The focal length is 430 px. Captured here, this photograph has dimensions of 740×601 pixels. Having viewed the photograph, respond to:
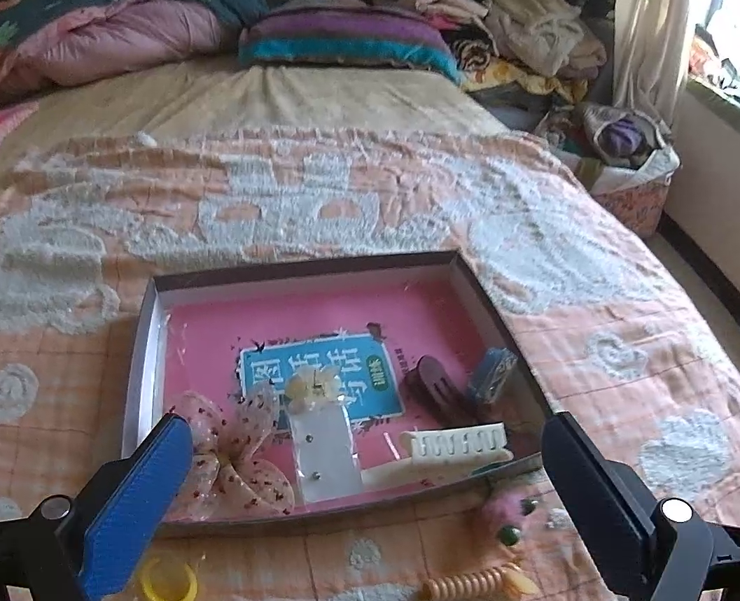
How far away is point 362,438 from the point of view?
1.010 feet

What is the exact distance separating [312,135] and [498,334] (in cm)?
47.8

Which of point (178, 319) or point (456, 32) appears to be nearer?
point (178, 319)

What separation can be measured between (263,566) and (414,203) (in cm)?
46.1

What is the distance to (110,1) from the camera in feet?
2.784

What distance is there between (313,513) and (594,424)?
253 mm

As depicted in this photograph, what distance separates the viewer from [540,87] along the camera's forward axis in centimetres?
151.6

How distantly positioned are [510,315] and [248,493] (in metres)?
0.299

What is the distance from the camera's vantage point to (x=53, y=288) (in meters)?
0.372

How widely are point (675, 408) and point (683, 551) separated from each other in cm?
40.6

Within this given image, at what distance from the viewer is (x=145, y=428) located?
0.275m

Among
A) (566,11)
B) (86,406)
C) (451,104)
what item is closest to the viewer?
(86,406)

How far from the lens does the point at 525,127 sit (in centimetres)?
155.9

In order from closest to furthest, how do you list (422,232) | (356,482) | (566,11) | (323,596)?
(323,596) → (356,482) → (422,232) → (566,11)

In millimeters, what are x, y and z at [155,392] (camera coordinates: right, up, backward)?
(-171, -74, -310)

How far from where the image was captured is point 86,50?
0.836 metres

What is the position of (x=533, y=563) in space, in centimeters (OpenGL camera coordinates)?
(11.8, -18.7, -25.0)

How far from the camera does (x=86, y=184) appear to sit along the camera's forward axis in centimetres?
50.3

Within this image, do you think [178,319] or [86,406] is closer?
[86,406]

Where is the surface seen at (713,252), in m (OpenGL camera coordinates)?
(1.400, 0.196, -1.337)

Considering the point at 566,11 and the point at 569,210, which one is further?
the point at 566,11

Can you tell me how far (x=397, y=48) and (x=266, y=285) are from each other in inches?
37.64

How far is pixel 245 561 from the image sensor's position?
23.0 cm
